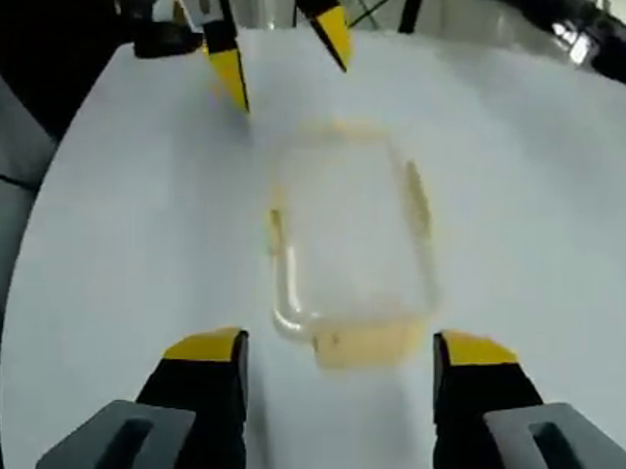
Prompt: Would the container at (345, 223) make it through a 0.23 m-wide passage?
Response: Yes

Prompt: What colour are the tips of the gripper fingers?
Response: Yellow and black

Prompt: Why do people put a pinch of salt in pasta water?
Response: It seasons the pasta as it cooks, so it tastes less bland.

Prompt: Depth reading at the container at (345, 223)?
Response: 0.236 m

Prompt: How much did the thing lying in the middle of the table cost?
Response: I can't tell its price from the photo.

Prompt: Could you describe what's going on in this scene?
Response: A clear rectangular container with yellowish clips sits on a white table with a curved edge. Gripper fingers with yellow tips reach in from the bottom of the view, and another pair of yellow-tipped fingers is visible near the top. The background beyond the table is dark and cluttered in places.

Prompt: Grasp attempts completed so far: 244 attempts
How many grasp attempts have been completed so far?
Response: 244 attempts

